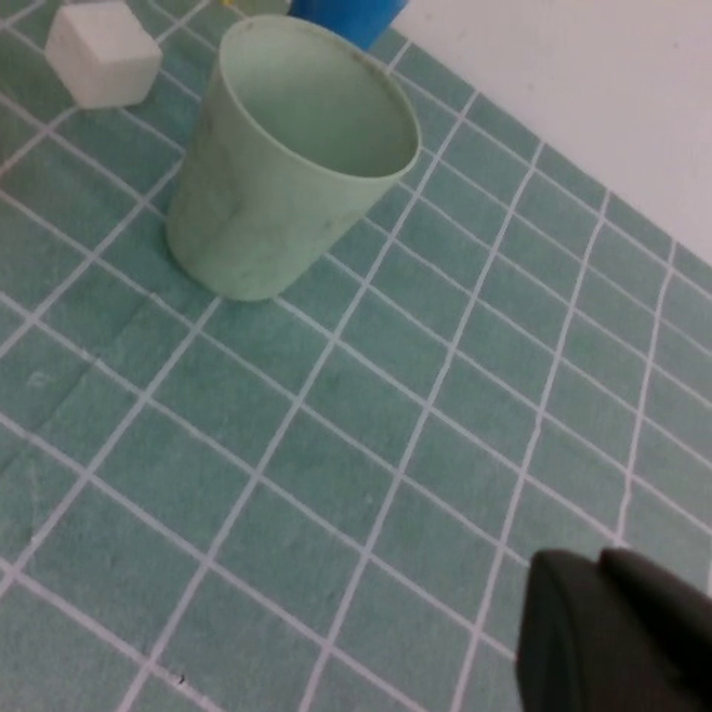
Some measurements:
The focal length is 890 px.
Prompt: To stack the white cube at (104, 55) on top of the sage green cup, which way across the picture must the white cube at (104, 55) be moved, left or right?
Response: right

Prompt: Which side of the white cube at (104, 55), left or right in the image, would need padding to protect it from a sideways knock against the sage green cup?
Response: right

